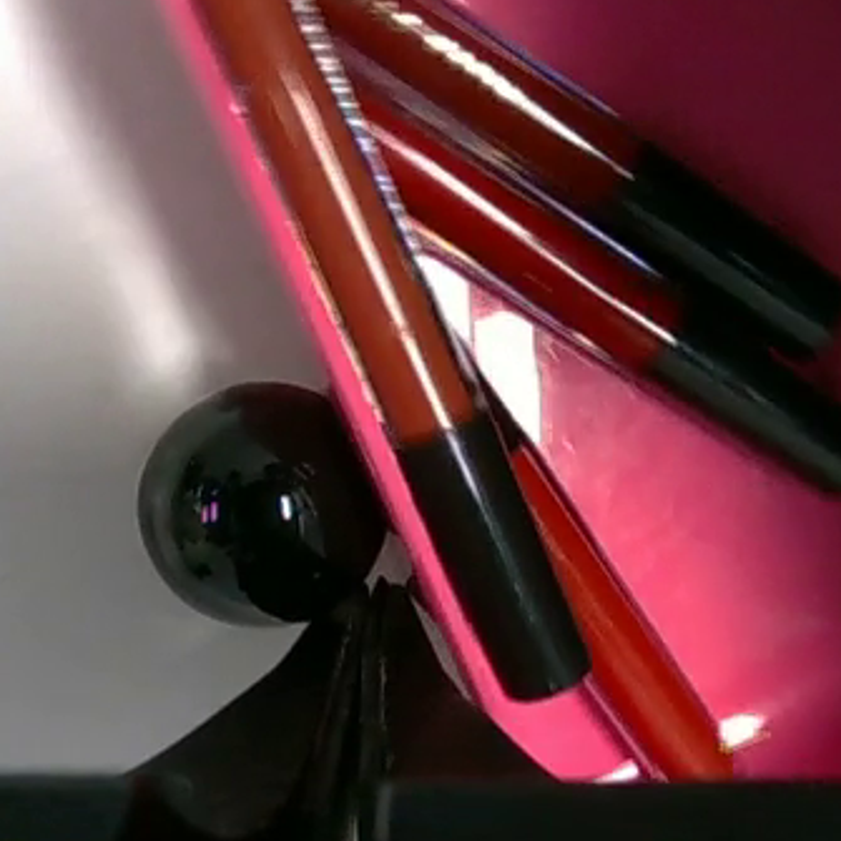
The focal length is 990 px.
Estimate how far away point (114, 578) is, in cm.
14.3
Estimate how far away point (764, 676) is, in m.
0.167
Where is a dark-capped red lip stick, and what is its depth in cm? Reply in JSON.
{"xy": [420, 380], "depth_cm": 11.0}
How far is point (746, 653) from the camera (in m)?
0.166
